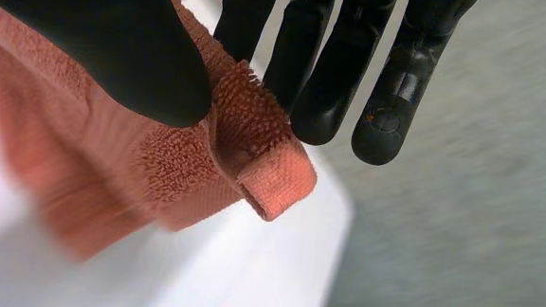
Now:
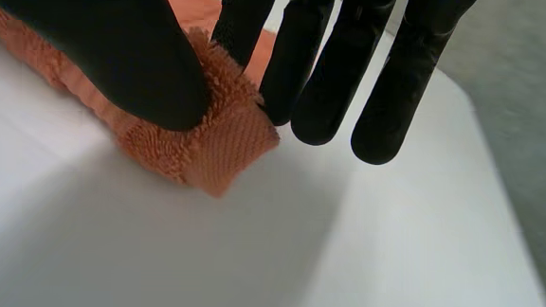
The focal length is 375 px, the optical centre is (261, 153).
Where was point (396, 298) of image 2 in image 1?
out of view
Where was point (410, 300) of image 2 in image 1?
out of view
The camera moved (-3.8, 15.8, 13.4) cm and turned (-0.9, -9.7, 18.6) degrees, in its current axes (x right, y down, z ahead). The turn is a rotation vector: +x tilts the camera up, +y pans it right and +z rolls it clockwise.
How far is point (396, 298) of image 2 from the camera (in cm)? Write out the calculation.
Match in image 1: out of view, so can't triangulate
Estimated depth: about 17.0 cm
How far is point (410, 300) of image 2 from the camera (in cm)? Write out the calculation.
Match in image 1: out of view, so can't triangulate
Estimated depth: about 17.4 cm
